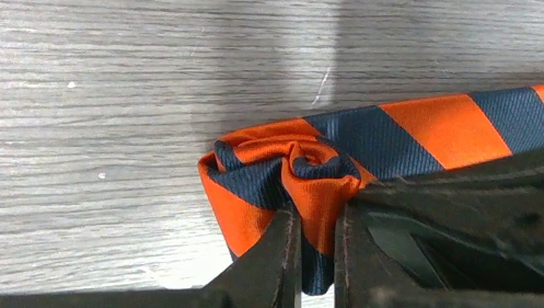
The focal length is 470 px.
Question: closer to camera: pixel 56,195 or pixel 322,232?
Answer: Pixel 322,232

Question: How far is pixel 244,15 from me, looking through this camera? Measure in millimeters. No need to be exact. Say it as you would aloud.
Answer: One hundred thirty-nine millimetres

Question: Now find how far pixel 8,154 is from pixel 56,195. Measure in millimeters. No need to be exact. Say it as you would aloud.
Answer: Eighteen millimetres

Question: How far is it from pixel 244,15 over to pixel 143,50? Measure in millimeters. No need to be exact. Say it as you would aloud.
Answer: Thirty millimetres

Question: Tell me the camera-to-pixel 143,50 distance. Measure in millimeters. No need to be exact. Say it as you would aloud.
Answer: One hundred thirty-eight millimetres

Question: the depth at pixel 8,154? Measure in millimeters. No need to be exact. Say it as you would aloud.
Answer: One hundred forty-five millimetres

